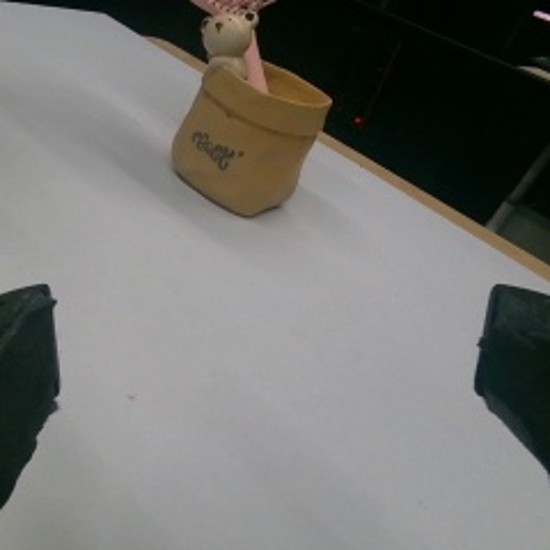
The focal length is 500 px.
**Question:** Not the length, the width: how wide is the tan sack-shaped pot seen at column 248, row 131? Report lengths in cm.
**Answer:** 7 centimeters

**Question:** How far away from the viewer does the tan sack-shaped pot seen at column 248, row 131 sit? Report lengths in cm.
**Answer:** 28 centimeters

